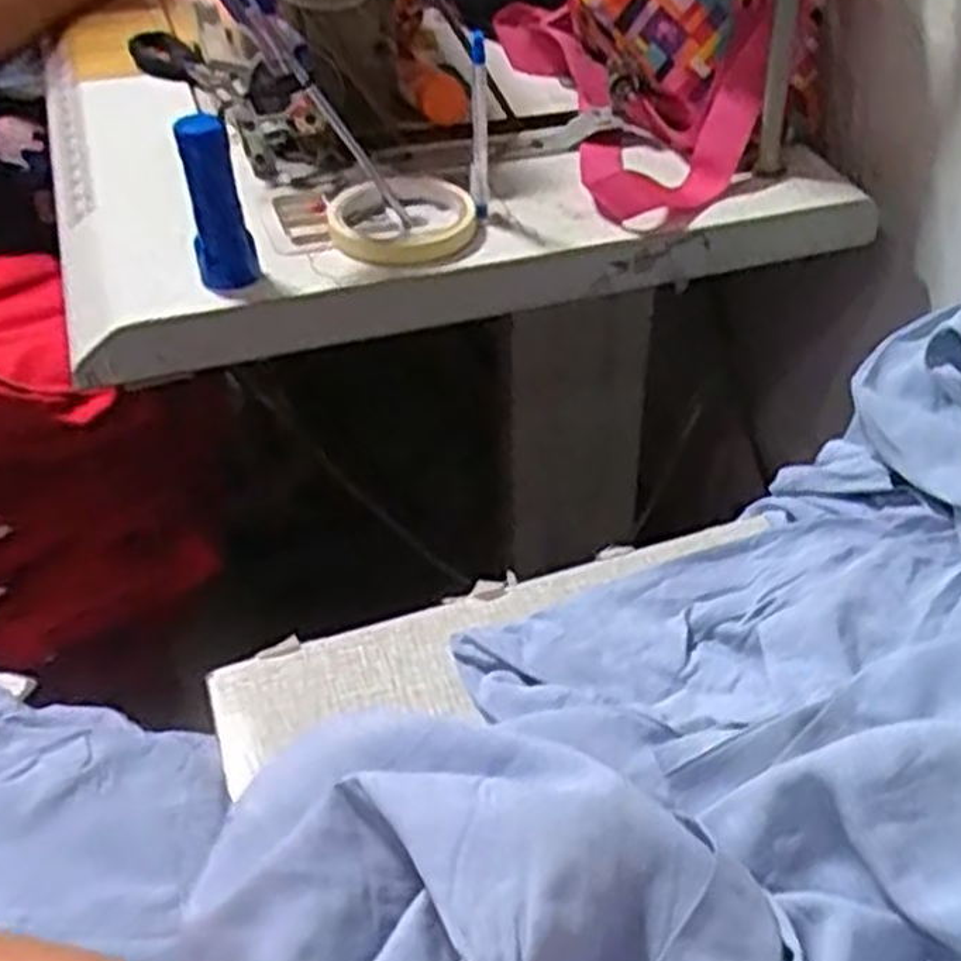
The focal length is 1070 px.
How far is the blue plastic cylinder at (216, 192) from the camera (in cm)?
59.5
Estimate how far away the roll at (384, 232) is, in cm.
69.0
